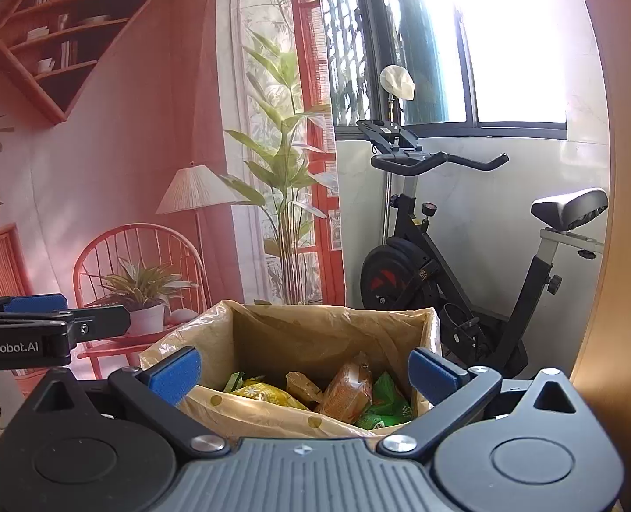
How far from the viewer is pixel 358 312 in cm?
40.4

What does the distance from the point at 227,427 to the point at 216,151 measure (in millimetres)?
793

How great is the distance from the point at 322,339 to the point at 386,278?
3.214 ft

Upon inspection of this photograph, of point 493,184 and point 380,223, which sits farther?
point 380,223

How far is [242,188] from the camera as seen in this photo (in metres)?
0.941

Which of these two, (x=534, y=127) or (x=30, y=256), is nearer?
(x=30, y=256)

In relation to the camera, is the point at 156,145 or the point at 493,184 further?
the point at 493,184

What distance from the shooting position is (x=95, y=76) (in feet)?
2.080

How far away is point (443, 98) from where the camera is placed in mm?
1375

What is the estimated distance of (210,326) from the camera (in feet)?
1.374

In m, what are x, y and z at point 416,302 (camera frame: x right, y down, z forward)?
(0.392, 0.175, 1.214)

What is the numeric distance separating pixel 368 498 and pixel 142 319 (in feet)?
3.194

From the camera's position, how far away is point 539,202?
715mm

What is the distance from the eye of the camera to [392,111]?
1563mm

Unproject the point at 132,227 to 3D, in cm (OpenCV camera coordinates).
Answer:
(-50.0, -8.2, 79.3)

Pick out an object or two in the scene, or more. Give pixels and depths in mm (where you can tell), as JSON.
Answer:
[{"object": "window", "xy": [520, 51]}, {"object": "lined box", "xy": [261, 412], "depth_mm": 236}]

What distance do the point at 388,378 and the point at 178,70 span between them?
90.5cm

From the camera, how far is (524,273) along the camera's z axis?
104.3 cm
